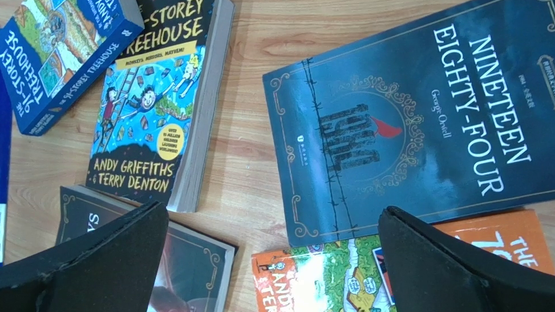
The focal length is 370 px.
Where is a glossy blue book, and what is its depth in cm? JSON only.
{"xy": [75, 24], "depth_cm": 37.5}
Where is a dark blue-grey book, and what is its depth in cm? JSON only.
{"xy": [440, 120], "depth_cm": 25.0}
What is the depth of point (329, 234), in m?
0.266
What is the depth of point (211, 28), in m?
0.317
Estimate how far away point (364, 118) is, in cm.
27.1
